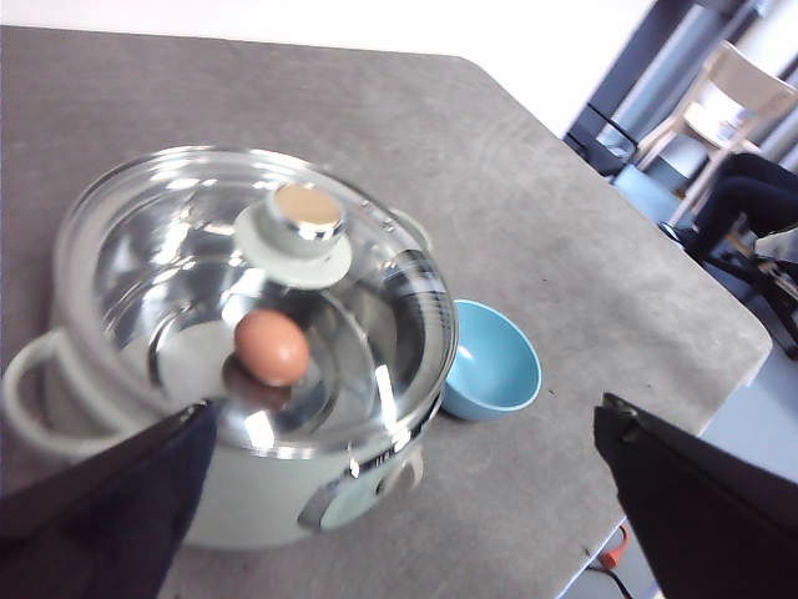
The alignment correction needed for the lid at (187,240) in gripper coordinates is 15 centimeters left and 3 centimeters down.
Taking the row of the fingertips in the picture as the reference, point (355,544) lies below it.
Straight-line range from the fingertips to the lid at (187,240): 31 centimeters.
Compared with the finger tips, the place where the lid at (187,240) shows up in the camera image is higher.
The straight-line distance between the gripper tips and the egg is 28 centimeters.
